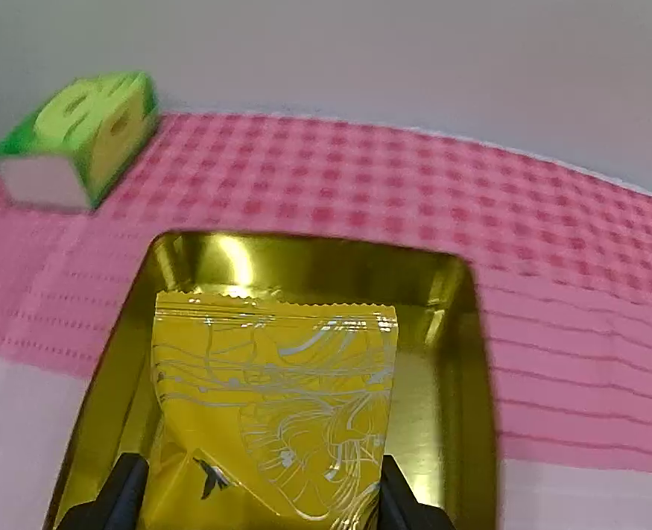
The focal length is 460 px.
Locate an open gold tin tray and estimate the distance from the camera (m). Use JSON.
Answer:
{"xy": [473, 376], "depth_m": 0.214}

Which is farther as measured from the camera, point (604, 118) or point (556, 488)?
point (604, 118)

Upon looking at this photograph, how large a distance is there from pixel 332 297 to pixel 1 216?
299mm

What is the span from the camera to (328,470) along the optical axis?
9.2 cm

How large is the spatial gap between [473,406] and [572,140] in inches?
12.70

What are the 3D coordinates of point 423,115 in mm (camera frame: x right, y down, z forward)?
(95, -143, 414)

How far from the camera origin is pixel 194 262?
0.259m

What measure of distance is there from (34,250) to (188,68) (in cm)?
22.8

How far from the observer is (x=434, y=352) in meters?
0.255

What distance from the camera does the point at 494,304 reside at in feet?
0.932

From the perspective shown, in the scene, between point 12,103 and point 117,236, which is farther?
point 12,103

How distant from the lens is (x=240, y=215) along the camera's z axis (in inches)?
12.89

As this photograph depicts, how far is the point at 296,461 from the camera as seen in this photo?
0.303 ft

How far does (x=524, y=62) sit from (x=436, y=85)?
8.7 centimetres

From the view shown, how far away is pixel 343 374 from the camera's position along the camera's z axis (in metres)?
0.103

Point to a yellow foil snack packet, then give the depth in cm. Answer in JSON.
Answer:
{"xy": [276, 405], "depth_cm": 9.9}

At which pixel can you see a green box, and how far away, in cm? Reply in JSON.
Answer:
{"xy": [78, 141], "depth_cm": 29.9}

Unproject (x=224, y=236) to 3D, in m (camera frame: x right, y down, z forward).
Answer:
(-0.055, -0.016, 0.246)

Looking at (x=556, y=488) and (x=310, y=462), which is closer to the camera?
(x=310, y=462)

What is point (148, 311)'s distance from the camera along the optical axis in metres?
0.231
